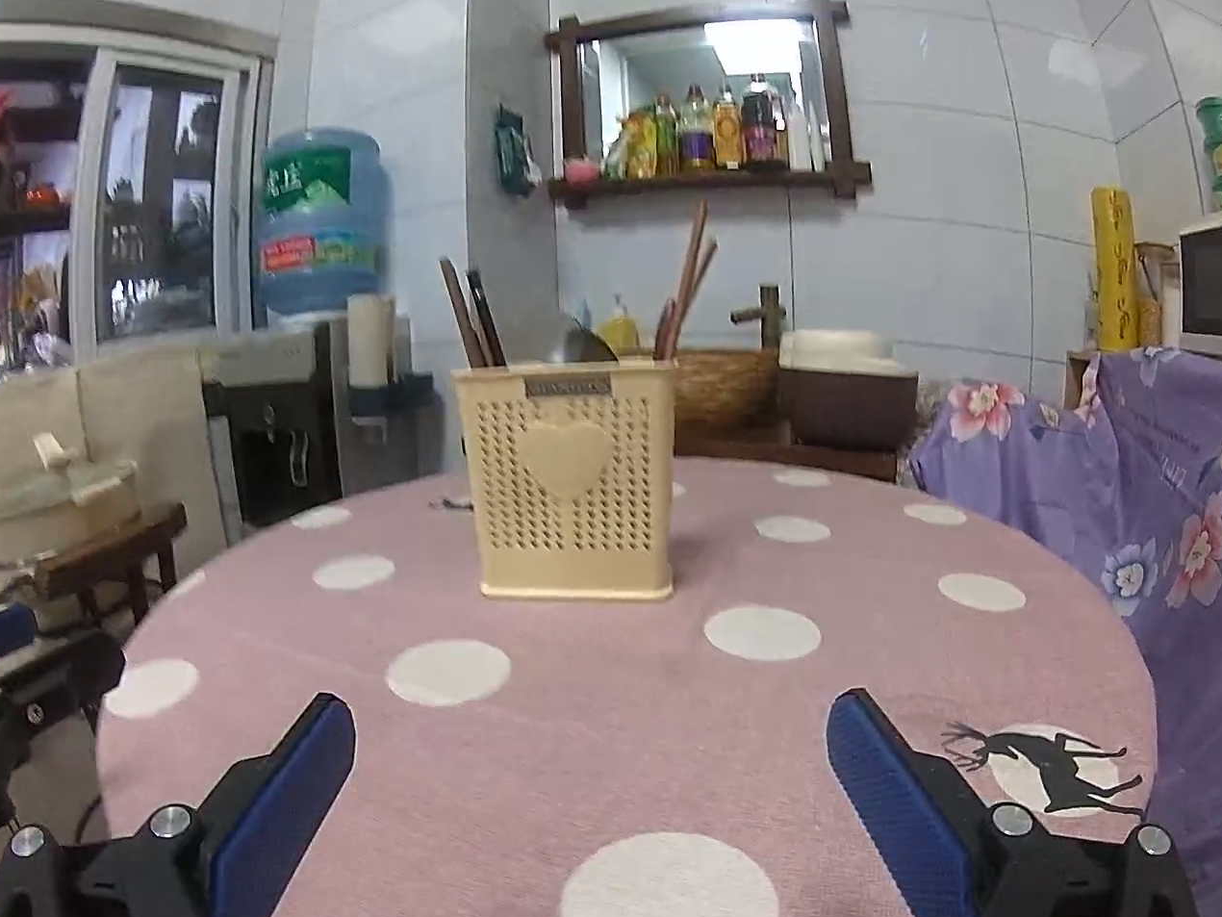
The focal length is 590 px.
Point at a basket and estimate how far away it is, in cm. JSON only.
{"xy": [570, 451], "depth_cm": 36.5}
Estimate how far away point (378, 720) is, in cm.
27.0
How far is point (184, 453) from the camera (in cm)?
101.4
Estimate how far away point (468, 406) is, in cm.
36.5
